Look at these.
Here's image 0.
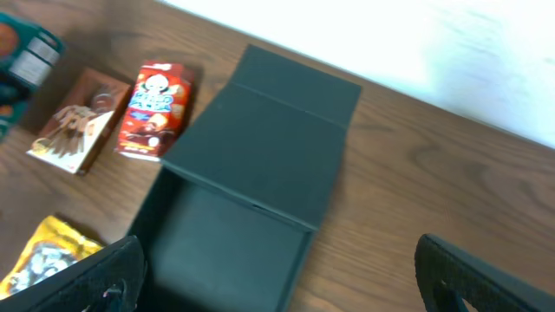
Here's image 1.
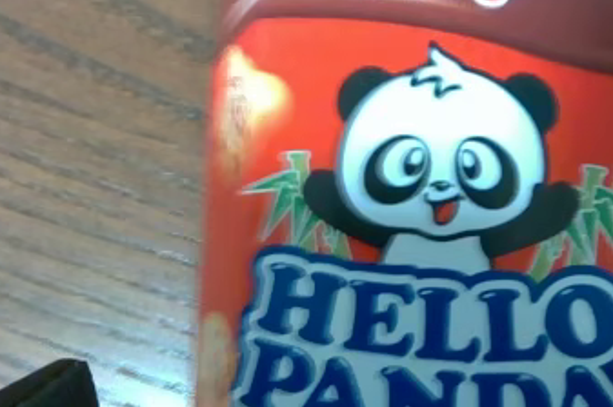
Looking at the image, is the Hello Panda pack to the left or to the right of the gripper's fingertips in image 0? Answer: Left.
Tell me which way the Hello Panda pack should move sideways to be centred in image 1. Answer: Left.
